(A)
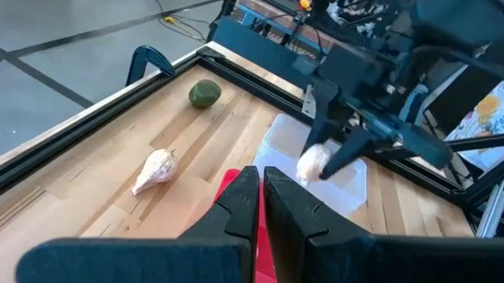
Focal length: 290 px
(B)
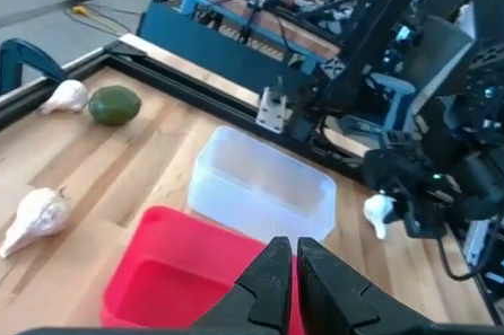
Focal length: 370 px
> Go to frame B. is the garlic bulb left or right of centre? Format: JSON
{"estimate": "left"}
